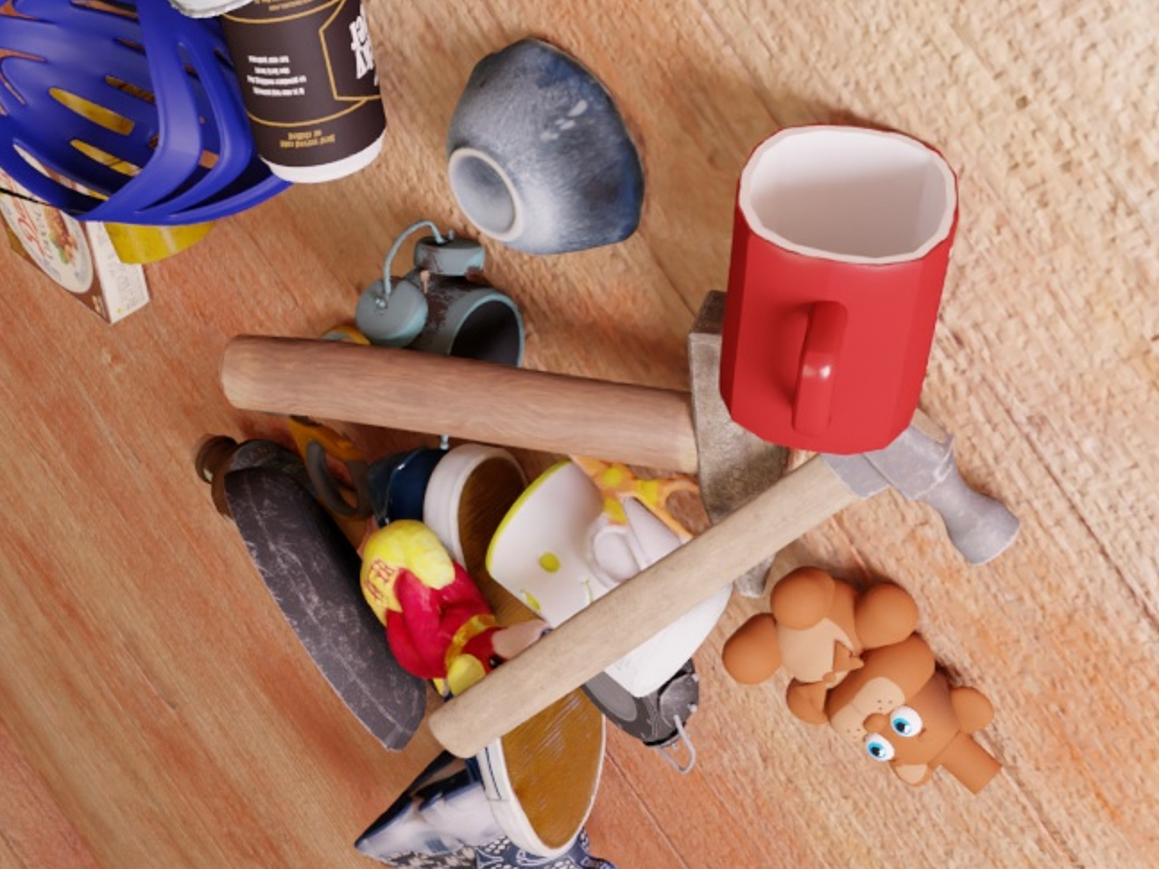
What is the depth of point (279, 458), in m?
1.16
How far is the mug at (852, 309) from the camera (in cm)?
62.0
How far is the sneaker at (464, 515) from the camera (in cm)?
103.1
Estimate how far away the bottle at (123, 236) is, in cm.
106.4
